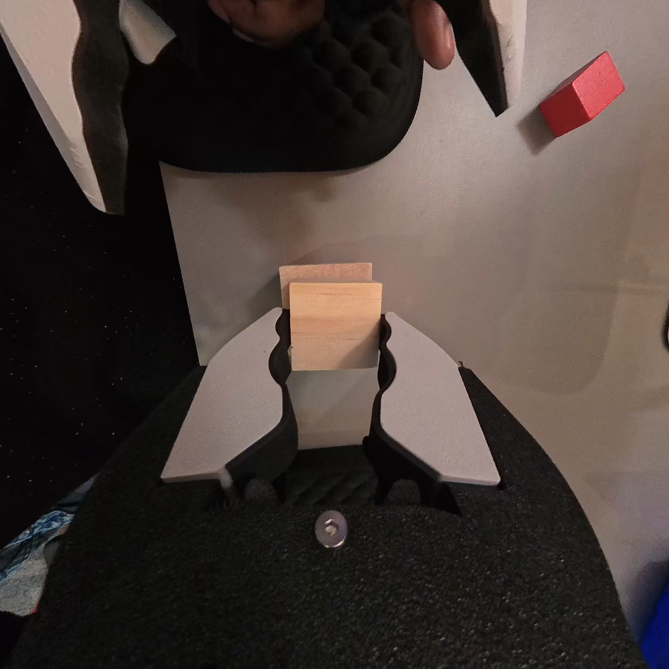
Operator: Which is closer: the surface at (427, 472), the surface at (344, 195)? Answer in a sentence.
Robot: The surface at (427, 472) sits closer.
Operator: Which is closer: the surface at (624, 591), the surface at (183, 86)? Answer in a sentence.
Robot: The surface at (183, 86) sits closer.
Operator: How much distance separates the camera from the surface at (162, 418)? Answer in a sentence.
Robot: It's roughly 0.074 m from the lens.
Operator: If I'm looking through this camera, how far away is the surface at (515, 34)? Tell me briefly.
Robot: Somewhere near 0.076 m.
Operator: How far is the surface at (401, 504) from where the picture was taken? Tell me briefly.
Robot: Around 0.056 m.
